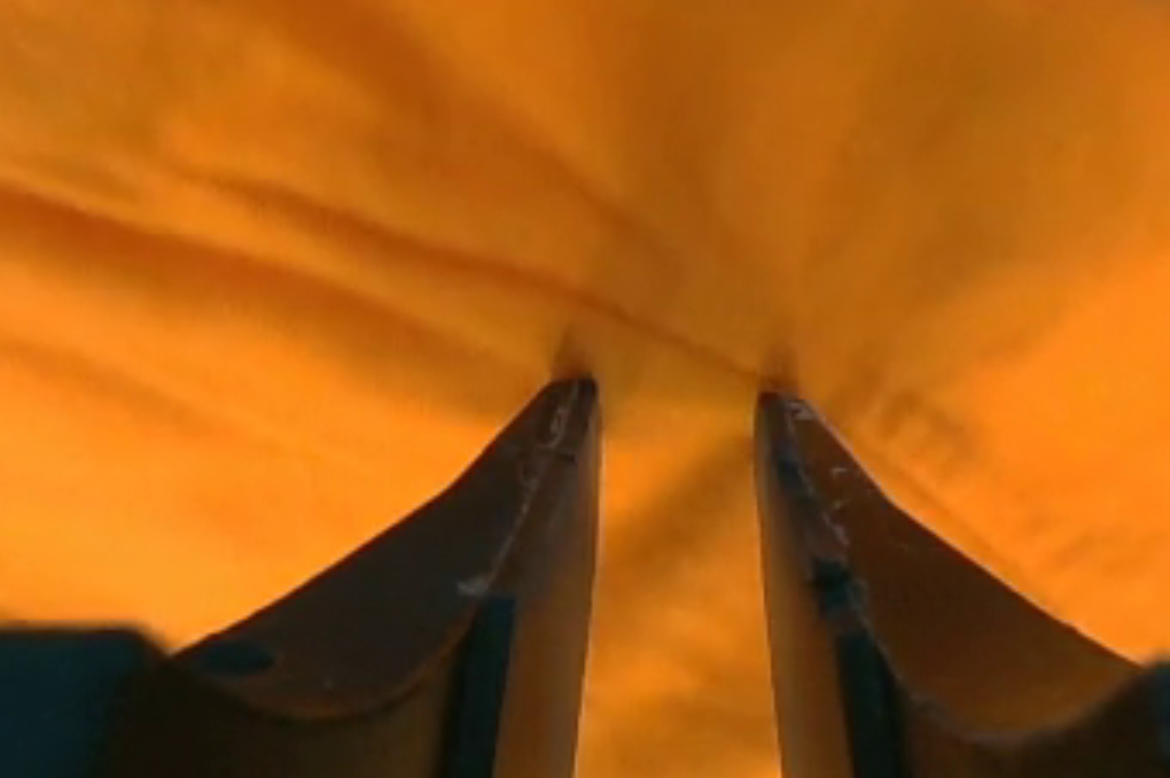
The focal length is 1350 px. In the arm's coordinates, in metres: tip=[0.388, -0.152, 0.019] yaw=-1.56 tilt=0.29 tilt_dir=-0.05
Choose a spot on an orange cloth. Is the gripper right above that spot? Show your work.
Orange cloth: at (211, 1)
Spot straight below the gripper: (676, 392)
Error right in the image ≈ -0.044 m
Error up in the image ≈ 0.047 m
Image right, in the arm's axes = (cos(yaw), sin(yaw)) = (cos(-1.56), sin(-1.56)) = (0.011, -1.000)
Image up, in the arm's axes = (-sin(yaw), cos(yaw)) = (1.000, 0.011)
Move = error right × image right + error up × image up = -0.044 × (0.011, -1.000) + 0.047 × (1.000, 0.011) = (0.047, 0.045) m
New position = tip + move = (0.388, -0.152) + (0.047, 0.045) = (0.435, -0.107) m
Length of the move = √(0.047² + 0.045²) = 0.065 m
Lined up (within 0.02 m)? 0.065 ≥ 0.02, so no
